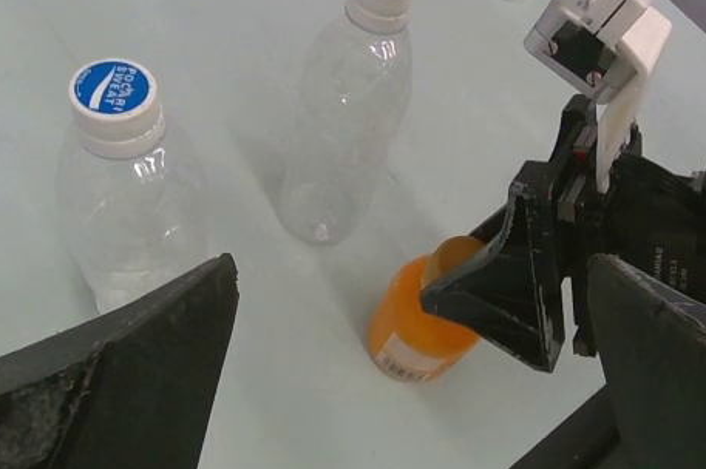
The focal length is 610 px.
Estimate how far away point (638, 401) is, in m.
0.115
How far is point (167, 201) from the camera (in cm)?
25.2
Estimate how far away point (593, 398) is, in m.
0.434
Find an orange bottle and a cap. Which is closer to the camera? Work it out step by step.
Orange bottle: pixel (414, 346), depth ≈ 35.0 cm
Cap: pixel (115, 102), depth ≈ 21.0 cm
Compare the depths: 21.0 < 35.0
Answer: cap
